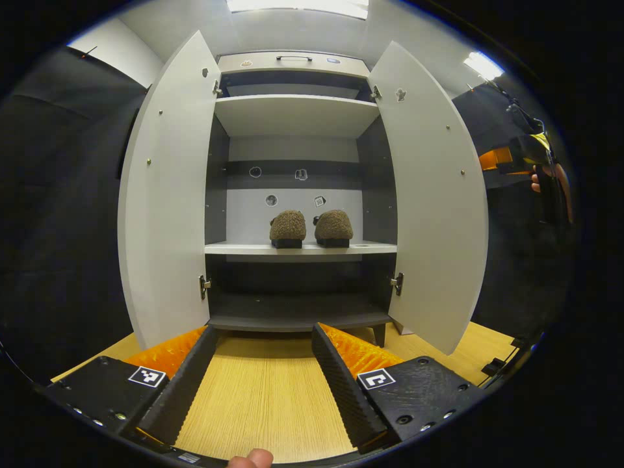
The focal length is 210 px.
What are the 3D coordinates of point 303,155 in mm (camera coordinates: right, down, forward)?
(-24, -344, 757)

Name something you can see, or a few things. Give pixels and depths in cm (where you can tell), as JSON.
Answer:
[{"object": "wooden floor", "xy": [261, 396]}, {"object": "white shoe cabinet", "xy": [300, 117], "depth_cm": 60.1}]

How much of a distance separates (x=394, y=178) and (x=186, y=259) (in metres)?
0.538

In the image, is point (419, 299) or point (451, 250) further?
point (419, 299)

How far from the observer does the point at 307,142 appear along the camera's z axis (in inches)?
29.69

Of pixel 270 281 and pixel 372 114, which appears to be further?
pixel 270 281

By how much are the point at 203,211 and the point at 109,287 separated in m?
0.756

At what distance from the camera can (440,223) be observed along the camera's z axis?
1.101 ft

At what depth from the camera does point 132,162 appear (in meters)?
0.173

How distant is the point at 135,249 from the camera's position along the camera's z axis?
19.2cm

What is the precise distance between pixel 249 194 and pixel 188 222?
0.397m

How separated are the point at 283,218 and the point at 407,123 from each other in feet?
1.294

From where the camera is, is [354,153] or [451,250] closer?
[451,250]

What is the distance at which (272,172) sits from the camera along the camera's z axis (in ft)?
2.429

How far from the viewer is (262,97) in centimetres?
47.2

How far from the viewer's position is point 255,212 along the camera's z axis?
743 millimetres

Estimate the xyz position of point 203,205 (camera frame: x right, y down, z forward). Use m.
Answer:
(-0.259, -0.082, 0.450)

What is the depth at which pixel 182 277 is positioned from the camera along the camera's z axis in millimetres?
326
